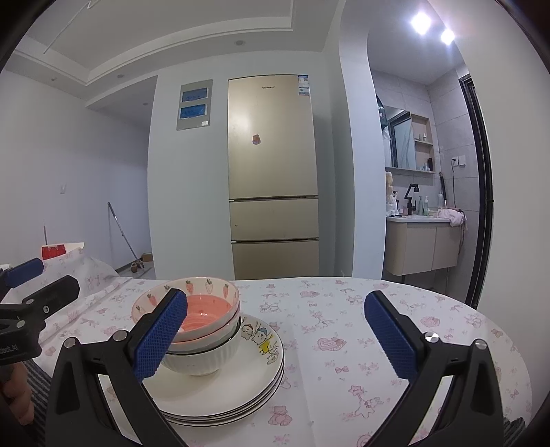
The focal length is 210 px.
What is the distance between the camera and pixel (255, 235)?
1.25 m

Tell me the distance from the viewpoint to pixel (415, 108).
1.57 m

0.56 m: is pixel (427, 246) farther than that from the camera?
Yep

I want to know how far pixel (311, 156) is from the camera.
1.18 m

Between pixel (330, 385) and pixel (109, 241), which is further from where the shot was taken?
Pixel (109, 241)

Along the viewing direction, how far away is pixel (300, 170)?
1.19 m

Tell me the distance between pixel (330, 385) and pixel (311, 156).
1.17 m

